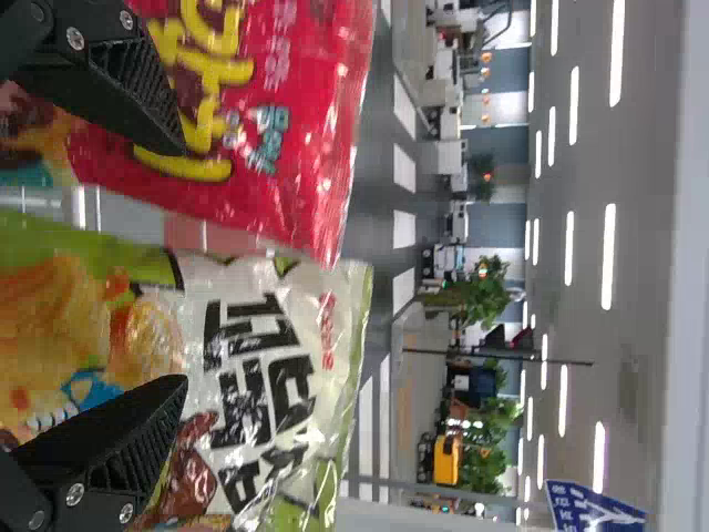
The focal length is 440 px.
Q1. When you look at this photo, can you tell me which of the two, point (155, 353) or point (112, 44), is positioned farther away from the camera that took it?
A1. point (155, 353)

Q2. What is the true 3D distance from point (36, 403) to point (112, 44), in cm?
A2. 15 centimeters

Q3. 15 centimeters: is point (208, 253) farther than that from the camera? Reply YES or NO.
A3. YES

